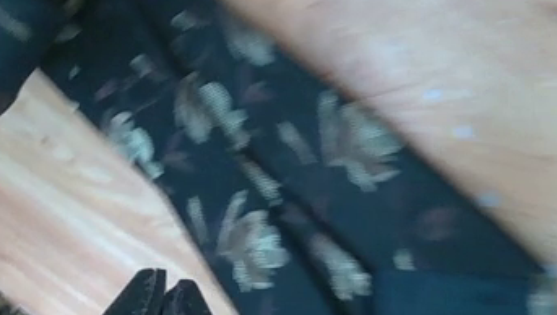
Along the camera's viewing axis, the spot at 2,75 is 0.22 m out.
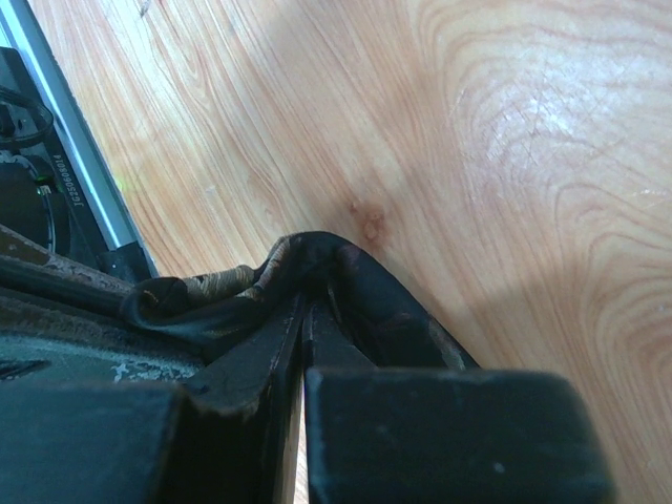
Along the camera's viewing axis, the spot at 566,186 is 0.11 m out.
